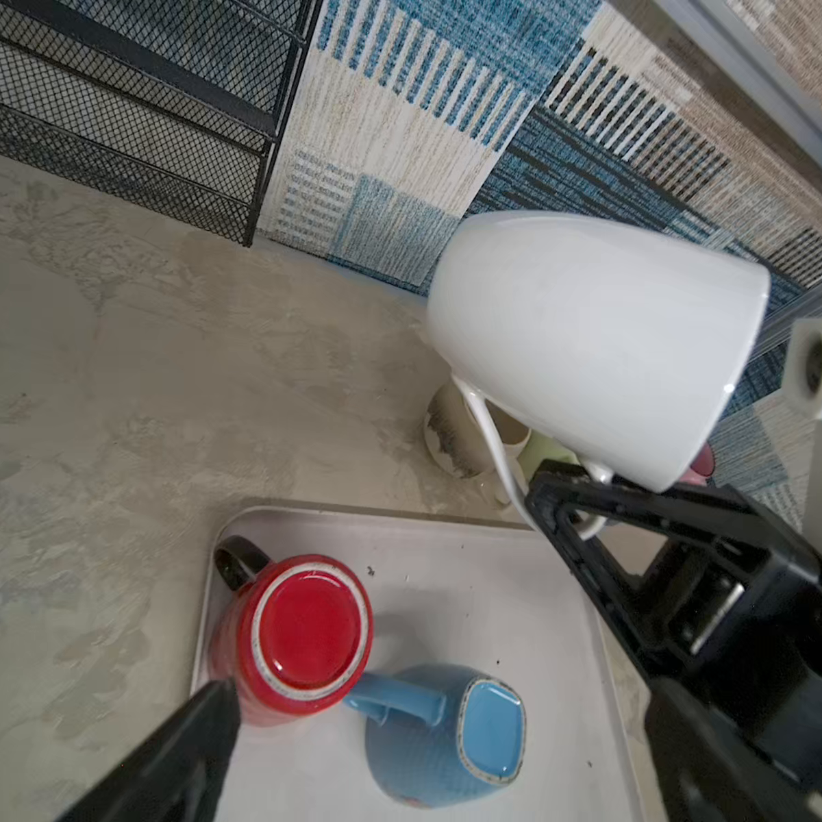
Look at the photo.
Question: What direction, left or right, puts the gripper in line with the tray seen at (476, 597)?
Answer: right

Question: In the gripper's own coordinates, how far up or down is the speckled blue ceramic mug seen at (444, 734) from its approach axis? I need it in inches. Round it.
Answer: 8 down

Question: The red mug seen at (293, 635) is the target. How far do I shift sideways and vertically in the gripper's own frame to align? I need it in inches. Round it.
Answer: 3 left, 6 down

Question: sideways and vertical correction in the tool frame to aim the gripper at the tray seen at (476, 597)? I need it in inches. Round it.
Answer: 1 right, 10 down

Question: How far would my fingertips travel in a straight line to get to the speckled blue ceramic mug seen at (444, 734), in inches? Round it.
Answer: 9

